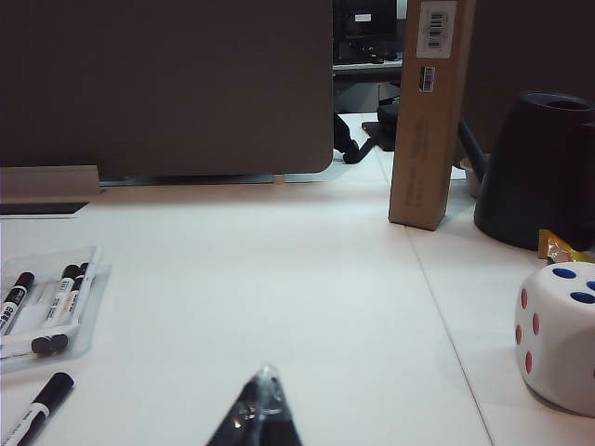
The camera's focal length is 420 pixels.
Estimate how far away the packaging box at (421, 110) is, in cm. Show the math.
Physical span: about 7.5 cm
Edge pixels: (399, 108), (459, 115)
Span in the image = sqrt((459 - 399)^2 + (115 - 108)^2) = 60 px
Depth = focal length * physical span / span in the image = 420 * 7.5 / 60 = 52.5 cm
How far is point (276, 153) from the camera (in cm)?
75.8
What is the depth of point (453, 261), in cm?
50.3
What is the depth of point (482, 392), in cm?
31.9
